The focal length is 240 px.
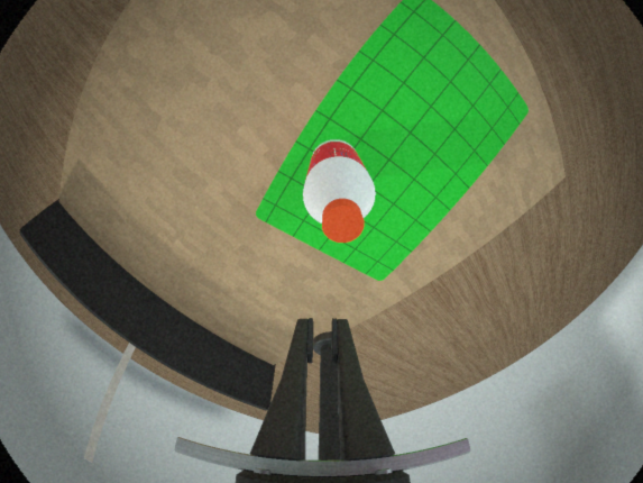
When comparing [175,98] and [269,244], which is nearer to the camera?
[175,98]

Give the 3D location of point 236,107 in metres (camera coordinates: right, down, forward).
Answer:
(-0.115, -0.179, 0.270)

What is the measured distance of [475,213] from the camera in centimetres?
34.9

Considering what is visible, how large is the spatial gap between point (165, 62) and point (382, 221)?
16.42 inches

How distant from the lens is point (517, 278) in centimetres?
160.2

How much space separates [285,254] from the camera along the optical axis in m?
0.401

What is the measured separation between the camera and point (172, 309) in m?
0.495

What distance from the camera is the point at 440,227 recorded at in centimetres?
36.6

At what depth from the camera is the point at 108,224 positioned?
14.48 inches

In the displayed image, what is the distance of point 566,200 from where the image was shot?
1.160 meters

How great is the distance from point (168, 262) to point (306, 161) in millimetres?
347

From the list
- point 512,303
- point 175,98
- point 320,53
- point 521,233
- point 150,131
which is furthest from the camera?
point 512,303

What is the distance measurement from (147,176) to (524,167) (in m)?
0.648

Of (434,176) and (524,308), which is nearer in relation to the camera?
(434,176)

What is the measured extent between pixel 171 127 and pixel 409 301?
5.950 feet

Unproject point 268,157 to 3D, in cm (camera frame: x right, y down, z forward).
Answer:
(-7.4, -11.6, 31.1)

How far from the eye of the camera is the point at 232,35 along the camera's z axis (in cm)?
21.2

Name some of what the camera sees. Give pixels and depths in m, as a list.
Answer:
- bottle (338, 185): 0.180 m
